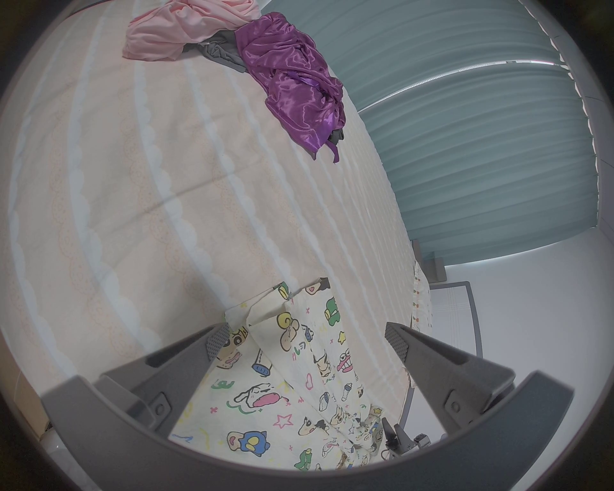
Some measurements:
**Question:** Which is the far one, the surface at (411, 132) or the surface at (218, 330)?
**Answer:** The surface at (411, 132) sits farther back.

**Question:** i need the depth for the surface at (295, 203)
**Answer:** It's roughly 24.7 centimetres from the lens.

**Question:** Give the depth of the surface at (178, 315) relative to the camera.
**Answer:** Its depth is about 11.0 centimetres.

**Question:** From this vantage point, how far off is the surface at (168, 273)?
**Answer:** 11.2 centimetres from the camera.

**Question:** How far would I have to move to get from the surface at (295, 203) to the surface at (411, 132) in a straight line?
**Answer:** Roughly 138.1 centimetres in a straight line.

**Question:** I want to know how far the surface at (336, 167) is from the camera.
**Answer:** Close to 39.0 centimetres.

**Question:** Could you tell me how far apart the surface at (310, 239) and the surface at (218, 330) really are?
**Answer:** Best guess: 19.2 centimetres.

